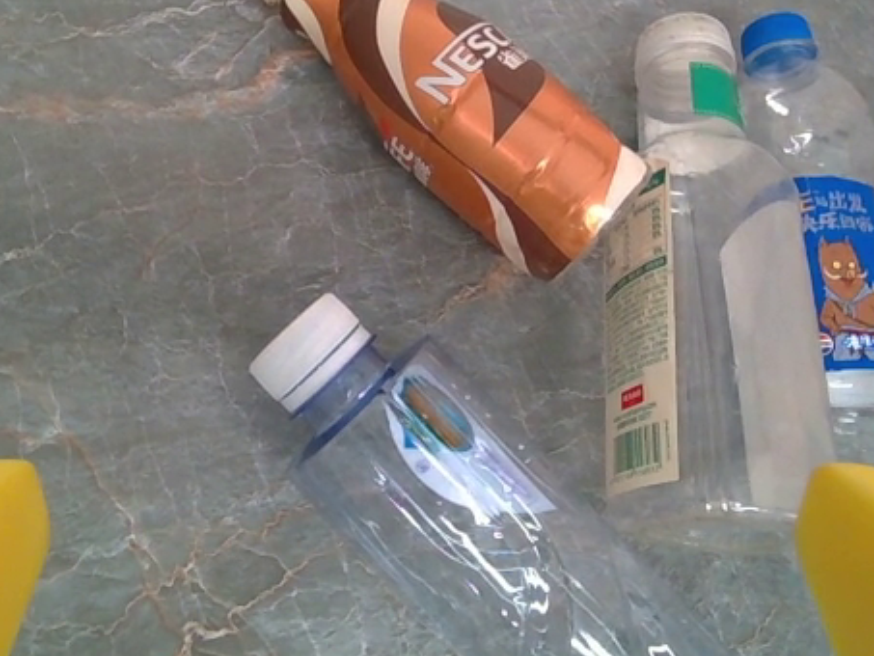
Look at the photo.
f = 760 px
approach-axis distance from the gripper tips to the brown-labelled bottle at 462,105 (cm): 16.1
camera range to the white cap at 325,336 (cm): 20.3
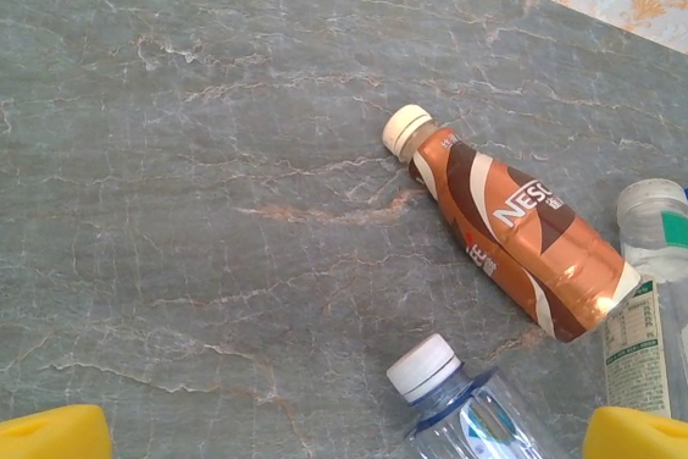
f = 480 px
approach-axis distance from the gripper tips to the green-and-white label at 637,385 (cm): 12.0
